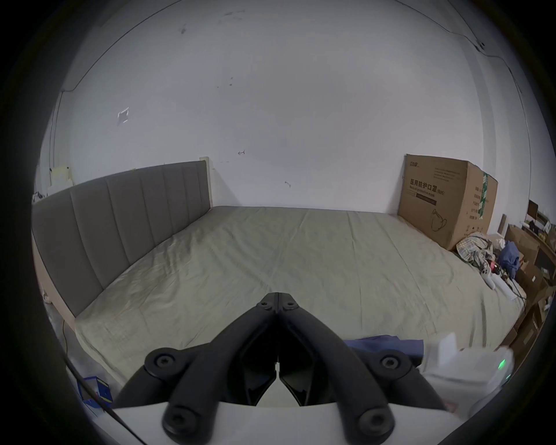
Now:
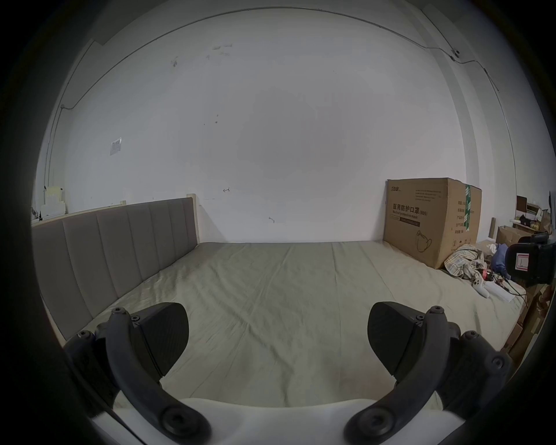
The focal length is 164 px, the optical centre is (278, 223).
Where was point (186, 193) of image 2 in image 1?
[198, 156]
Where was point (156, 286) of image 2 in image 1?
[170, 250]
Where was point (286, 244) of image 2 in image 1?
[301, 209]
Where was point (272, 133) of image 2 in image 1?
[291, 97]
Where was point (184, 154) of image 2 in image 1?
[196, 117]
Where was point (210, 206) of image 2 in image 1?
[224, 169]
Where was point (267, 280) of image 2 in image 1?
[285, 243]
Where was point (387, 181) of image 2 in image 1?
[406, 155]
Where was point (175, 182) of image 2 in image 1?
[188, 146]
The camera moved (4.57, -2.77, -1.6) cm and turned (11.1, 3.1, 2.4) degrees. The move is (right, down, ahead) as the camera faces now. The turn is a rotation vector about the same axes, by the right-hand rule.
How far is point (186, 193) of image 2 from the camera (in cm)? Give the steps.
In image 1: (198, 156)
Lens distortion: too large to triangulate
Depth ≈ 113.7 cm
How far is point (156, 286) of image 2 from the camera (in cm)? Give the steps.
In image 1: (170, 250)
Lens distortion: too large to triangulate
Depth ≈ 53.2 cm
